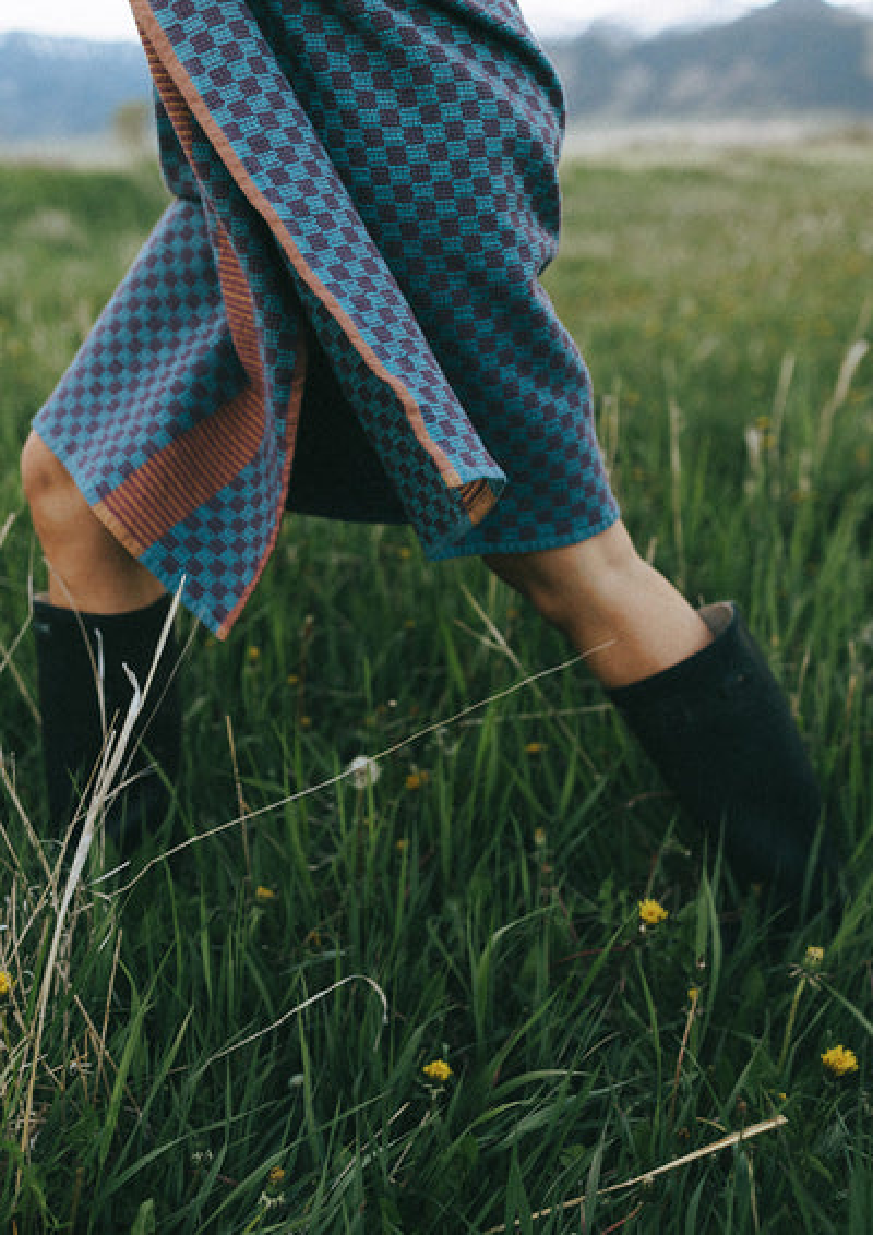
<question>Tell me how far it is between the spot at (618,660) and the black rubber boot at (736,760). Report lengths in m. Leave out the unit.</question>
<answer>0.124</answer>
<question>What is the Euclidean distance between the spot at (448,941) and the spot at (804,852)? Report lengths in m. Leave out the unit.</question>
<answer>0.297</answer>
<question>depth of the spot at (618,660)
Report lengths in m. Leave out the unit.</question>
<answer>1.185</answer>
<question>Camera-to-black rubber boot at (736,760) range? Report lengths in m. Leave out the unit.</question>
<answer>1.199</answer>
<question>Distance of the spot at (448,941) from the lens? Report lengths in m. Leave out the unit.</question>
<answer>1.152</answer>
